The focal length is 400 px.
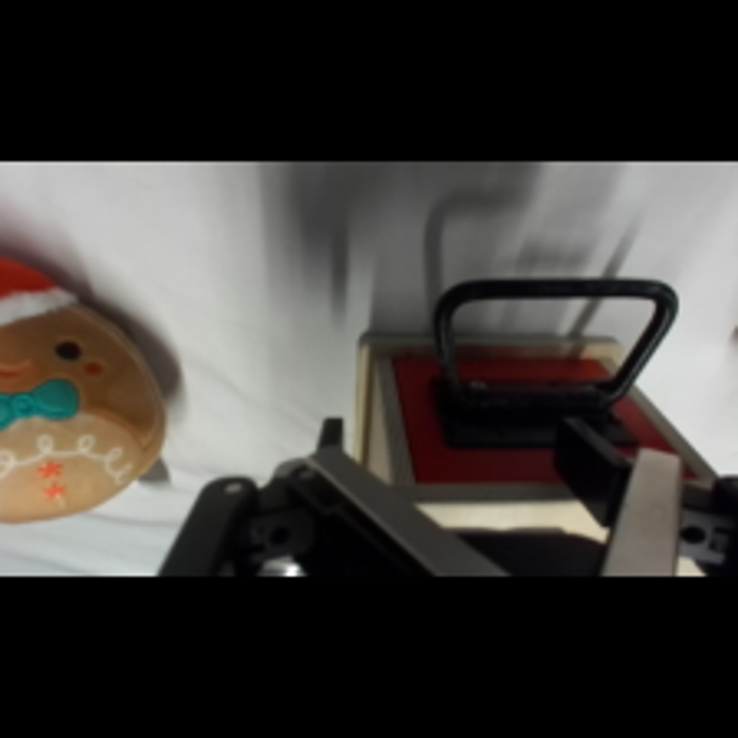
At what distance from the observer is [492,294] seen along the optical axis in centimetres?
15.1

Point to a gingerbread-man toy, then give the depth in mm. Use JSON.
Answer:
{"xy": [57, 420], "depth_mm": 161}

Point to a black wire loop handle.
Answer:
[555, 334]

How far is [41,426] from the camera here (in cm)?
15.9

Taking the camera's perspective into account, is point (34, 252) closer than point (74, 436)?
No

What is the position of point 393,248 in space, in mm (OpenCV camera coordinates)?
(11, -62, 197)

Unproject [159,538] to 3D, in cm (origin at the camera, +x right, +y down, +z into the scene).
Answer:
(-17.6, 13.8, 33.3)

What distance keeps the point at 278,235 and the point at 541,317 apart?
15.0 cm

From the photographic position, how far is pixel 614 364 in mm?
222

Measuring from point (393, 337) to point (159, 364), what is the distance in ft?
0.443

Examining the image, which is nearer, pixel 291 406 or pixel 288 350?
pixel 288 350

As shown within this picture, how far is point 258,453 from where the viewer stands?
279 mm

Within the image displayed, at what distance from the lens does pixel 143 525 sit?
321mm

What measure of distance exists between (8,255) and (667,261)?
12.91 inches

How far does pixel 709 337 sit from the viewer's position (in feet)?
0.798

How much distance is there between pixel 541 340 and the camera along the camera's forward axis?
0.750 ft

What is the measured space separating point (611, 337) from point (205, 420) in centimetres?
25.5

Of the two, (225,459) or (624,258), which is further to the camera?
(225,459)

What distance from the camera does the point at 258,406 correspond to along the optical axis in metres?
0.253
